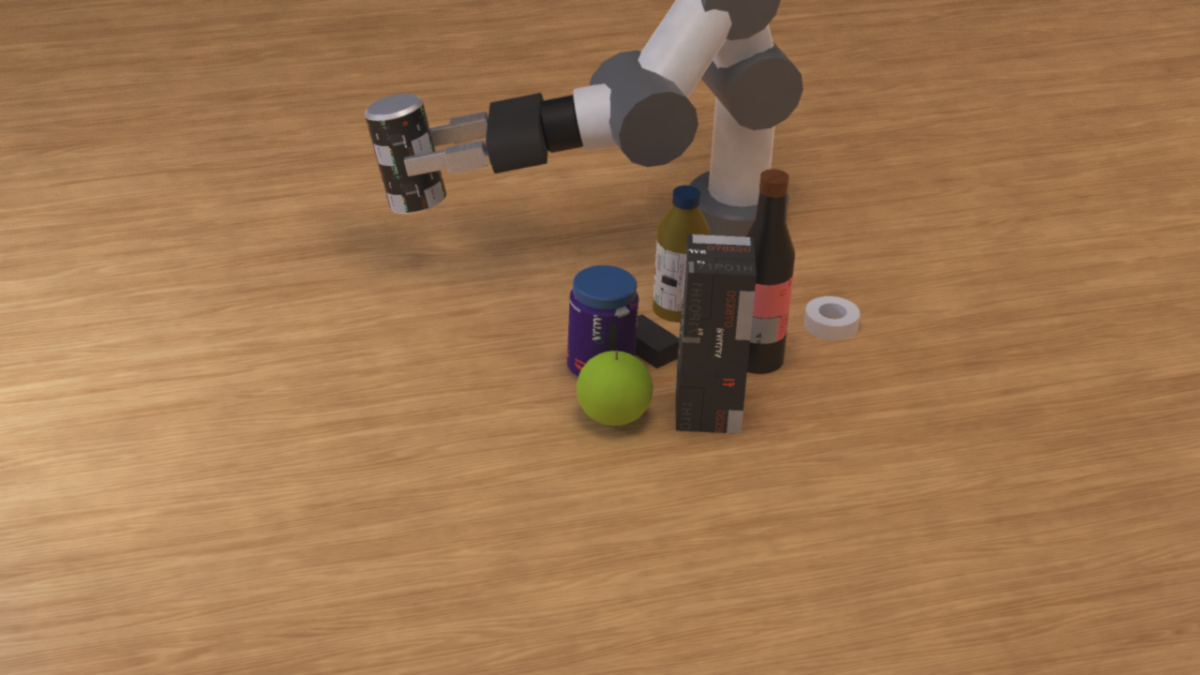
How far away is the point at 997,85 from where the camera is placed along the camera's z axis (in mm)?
3143

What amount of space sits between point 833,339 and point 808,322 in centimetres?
3.4

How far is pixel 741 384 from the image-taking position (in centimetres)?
243.2

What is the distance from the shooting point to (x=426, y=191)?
2.611 metres

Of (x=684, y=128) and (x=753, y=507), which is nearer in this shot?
(x=753, y=507)

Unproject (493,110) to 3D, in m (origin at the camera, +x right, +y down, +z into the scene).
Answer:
(-0.119, -0.253, 2.625)

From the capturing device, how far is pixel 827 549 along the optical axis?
91.15 inches

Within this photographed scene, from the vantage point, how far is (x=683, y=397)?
2442mm

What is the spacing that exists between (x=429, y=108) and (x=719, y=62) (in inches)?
19.20

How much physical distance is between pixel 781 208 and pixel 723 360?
17.7cm

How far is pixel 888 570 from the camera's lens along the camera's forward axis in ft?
7.523

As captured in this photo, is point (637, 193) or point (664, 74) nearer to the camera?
point (664, 74)

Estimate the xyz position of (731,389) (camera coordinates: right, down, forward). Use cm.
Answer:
(13.6, 5.4, 243.5)

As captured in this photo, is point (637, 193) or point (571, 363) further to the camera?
point (637, 193)

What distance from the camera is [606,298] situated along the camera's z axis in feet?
8.099

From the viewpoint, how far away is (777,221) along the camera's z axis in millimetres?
2470

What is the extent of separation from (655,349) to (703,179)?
35.5 cm
